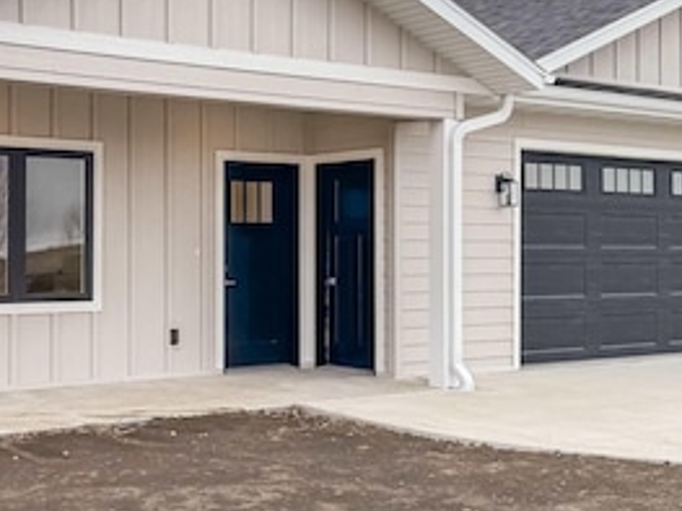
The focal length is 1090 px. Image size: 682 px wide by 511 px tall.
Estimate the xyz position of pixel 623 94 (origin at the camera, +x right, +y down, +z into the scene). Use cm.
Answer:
(261, -152, 1082)

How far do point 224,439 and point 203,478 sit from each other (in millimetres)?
1072

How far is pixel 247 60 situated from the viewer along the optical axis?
7562 millimetres

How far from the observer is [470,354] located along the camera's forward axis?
10171 mm

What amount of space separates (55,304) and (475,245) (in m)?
3.86

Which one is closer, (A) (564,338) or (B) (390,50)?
(B) (390,50)

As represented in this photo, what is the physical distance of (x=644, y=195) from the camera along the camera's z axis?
38.3ft

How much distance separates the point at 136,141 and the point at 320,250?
2.18 meters

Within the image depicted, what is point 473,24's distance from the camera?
840cm

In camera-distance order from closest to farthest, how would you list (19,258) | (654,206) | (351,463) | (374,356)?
(351,463) → (19,258) → (374,356) → (654,206)

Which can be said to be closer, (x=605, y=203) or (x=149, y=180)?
(x=149, y=180)

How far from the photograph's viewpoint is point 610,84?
10892 mm

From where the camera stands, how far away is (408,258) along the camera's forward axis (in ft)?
31.4

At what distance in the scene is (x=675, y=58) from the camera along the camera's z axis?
1176cm

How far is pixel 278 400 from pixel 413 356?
5.85 ft

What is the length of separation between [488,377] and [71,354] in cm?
371

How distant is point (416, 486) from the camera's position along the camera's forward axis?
5.80 meters

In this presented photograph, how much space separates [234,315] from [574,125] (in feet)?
12.5

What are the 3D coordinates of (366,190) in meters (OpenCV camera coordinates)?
(0.21, -0.58, 9.81)

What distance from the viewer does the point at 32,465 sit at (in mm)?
5882

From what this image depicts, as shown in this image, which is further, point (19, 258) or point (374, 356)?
point (374, 356)

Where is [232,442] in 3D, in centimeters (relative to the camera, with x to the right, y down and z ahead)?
(-68, 116, 680)

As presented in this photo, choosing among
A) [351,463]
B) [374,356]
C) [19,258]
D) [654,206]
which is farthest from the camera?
[654,206]
